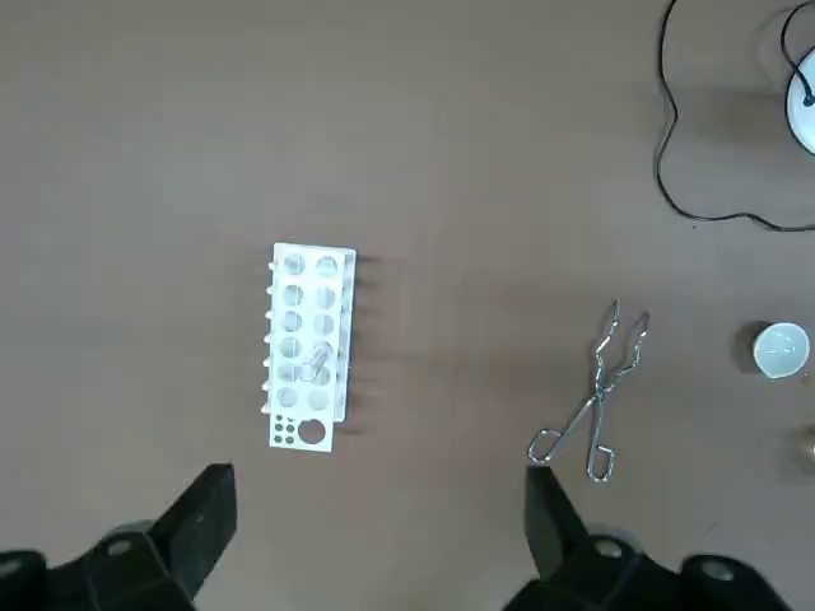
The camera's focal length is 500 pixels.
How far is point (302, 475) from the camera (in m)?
0.65
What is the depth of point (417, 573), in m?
0.67
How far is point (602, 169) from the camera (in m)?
0.58
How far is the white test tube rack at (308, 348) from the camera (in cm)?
55.4
